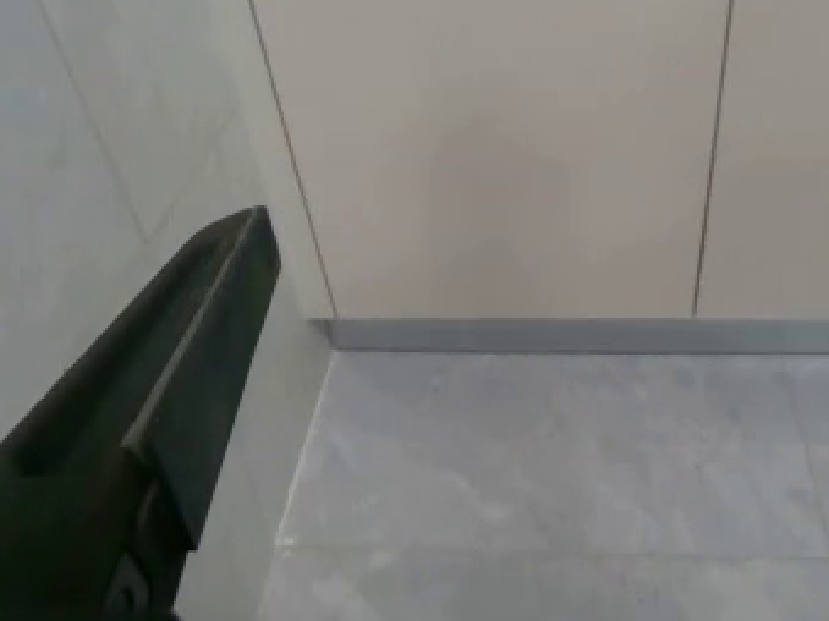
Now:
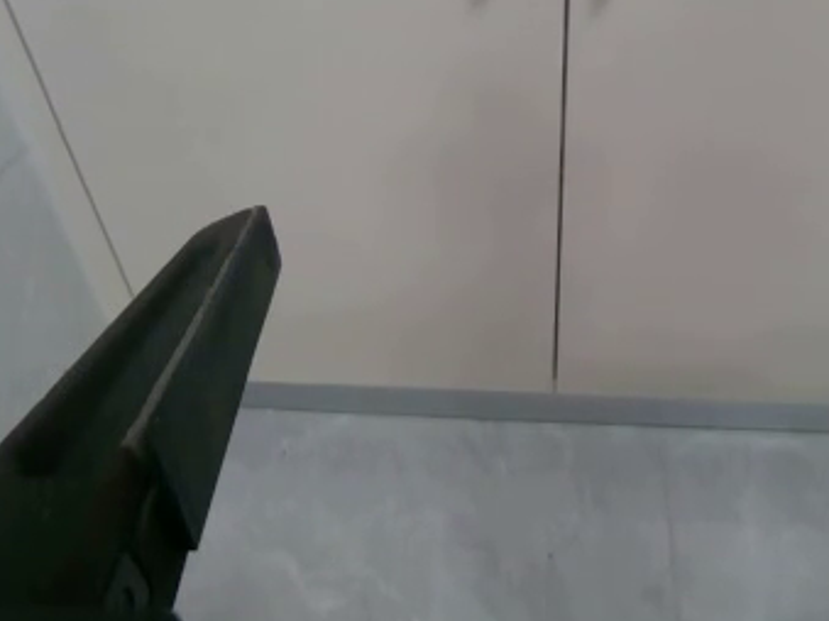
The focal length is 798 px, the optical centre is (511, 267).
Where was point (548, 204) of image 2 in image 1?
[706, 133]
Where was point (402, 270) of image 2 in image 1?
[566, 202]
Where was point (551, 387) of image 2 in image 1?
[691, 313]
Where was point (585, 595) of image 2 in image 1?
[735, 498]
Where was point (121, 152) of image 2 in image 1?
[324, 101]
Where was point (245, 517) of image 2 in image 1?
[412, 443]
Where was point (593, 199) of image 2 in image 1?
[746, 126]
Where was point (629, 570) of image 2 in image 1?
[772, 476]
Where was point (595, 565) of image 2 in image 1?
[740, 473]
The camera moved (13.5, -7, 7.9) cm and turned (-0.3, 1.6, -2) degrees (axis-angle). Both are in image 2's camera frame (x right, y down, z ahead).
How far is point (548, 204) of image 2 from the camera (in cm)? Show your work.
Match in image 1: (706, 133)
Lens distortion: small
Corrected for the turn = (706, 133) rotated by (0.3, -1.6, 2) degrees = (687, 136)
Shift in x = 687 - 548 = 139 px
Pixels from centre = 687 - 511 = 176 px
Depth = (focal length × move right - pixels from centre × move ahead) / shift = (798 × 13.5 - 176 × 7.9) / 139 = (10773 - 1390.4) / 139 = 9382.6 / 139 = 67.5 cm
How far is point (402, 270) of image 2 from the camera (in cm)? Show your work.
Match in image 1: (566, 202)
Lens distortion: small
Corrected for the turn = (566, 202) rotated by (0.3, -1.6, 2) degrees = (546, 199)
Shift in x = 546 - 402 = 144 px
Pixels from centre = 546 - 511 = 35 px
Depth = (focal length × move right - pixels from centre × move ahead) / shift = (798 × 13.5 - 35 × 7.9) / 144 = (10773 - 276.5) / 144 = 10496.5 / 144 = 72.9 cm
